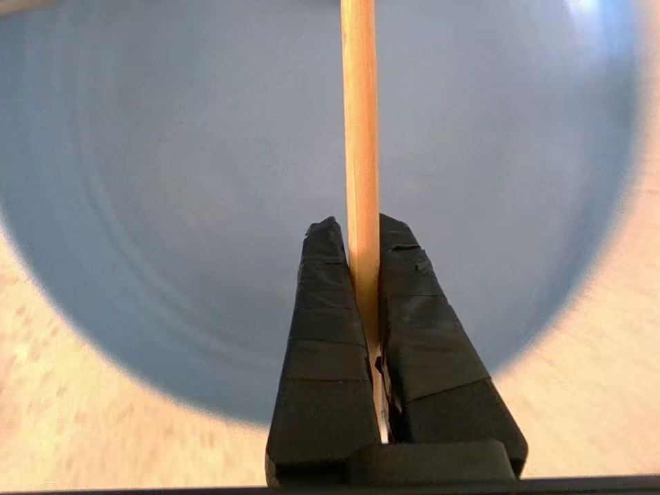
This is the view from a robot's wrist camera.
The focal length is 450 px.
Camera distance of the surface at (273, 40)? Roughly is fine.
approx. 6 inches

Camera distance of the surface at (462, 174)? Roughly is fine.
approx. 7 inches

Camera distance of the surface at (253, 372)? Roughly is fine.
approx. 6 inches

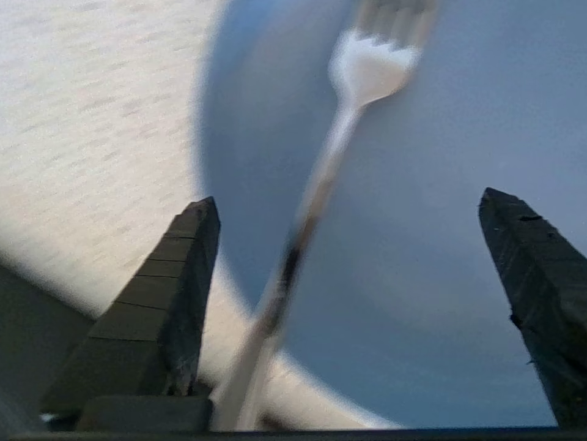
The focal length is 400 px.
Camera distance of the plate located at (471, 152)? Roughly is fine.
approx. 6 inches

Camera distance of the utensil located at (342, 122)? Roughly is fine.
approx. 6 inches

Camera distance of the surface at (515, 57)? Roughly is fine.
approx. 5 inches

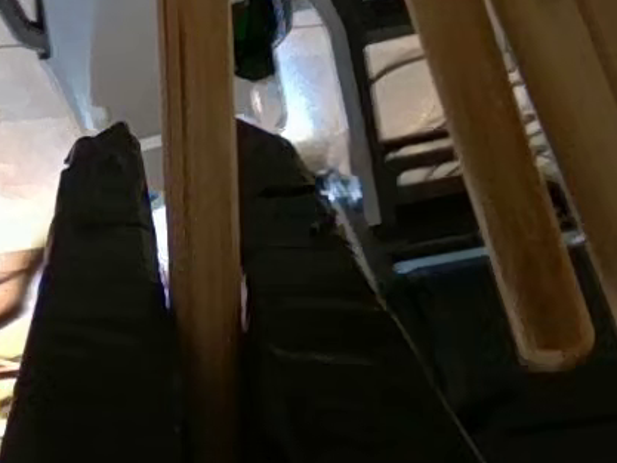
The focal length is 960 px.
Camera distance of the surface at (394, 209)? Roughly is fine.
approx. 31 inches

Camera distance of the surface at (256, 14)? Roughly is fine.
approx. 32 inches

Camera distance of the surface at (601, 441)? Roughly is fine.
approx. 15 inches

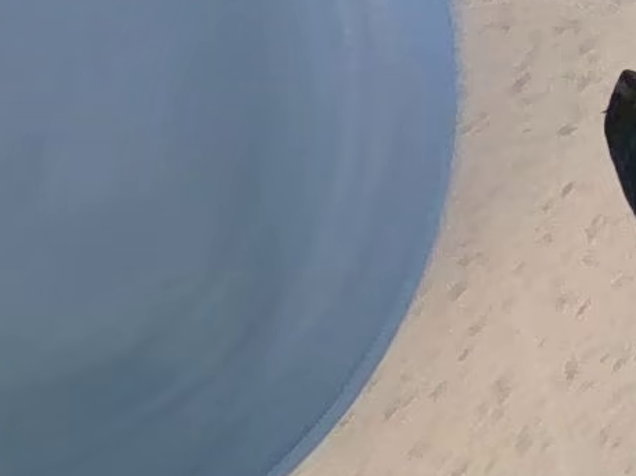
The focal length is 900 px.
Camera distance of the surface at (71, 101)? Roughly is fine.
approx. 7 inches

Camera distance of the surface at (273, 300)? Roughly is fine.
approx. 8 inches

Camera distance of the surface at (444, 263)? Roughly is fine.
approx. 9 inches

